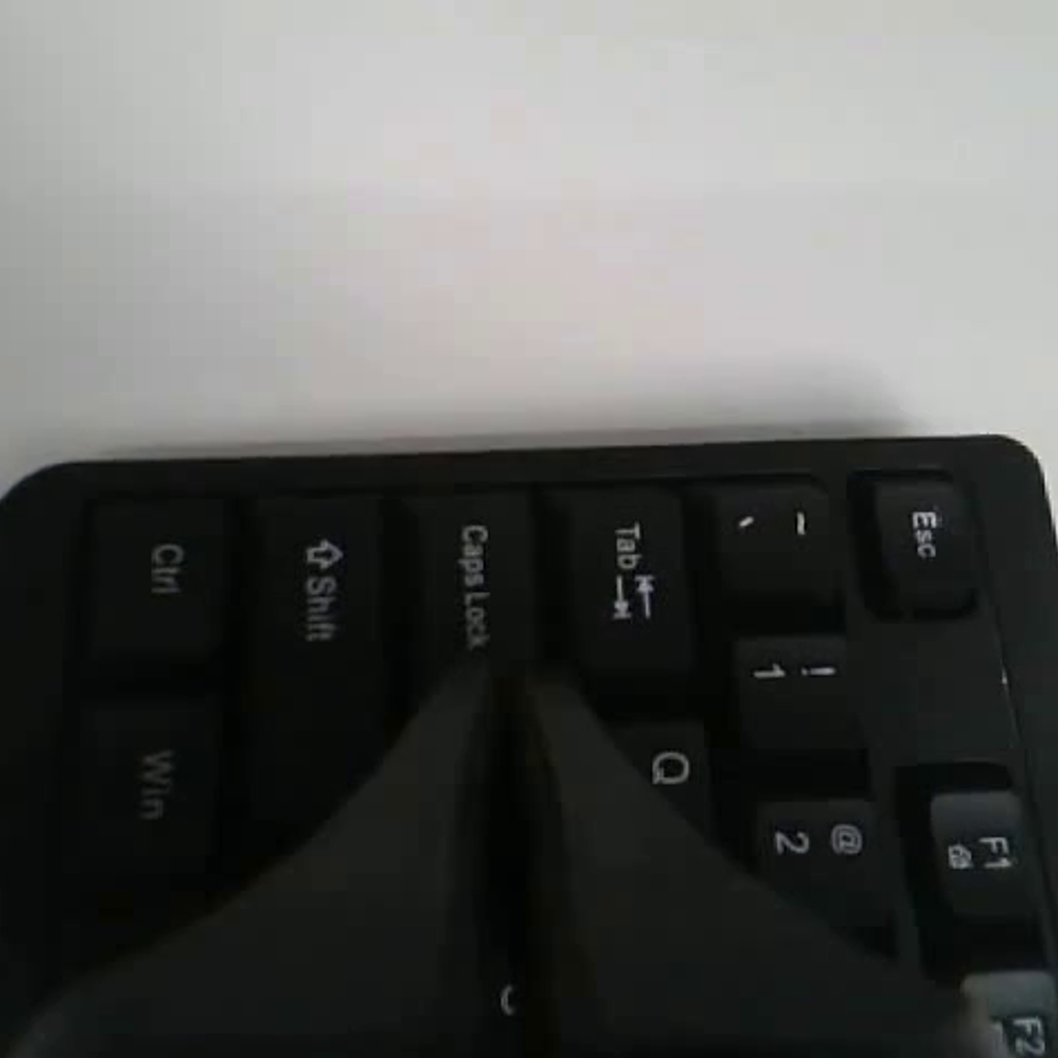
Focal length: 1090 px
If you had to point to where the key located at (161, 551) isn't, would you point left or right of centre?
(a) left
(b) right
Answer: b
Someone directly behind the camera, looking where it looks, wants to face the key located at (161, 551). Should they turn left or right?
(a) right
(b) left
Answer: b
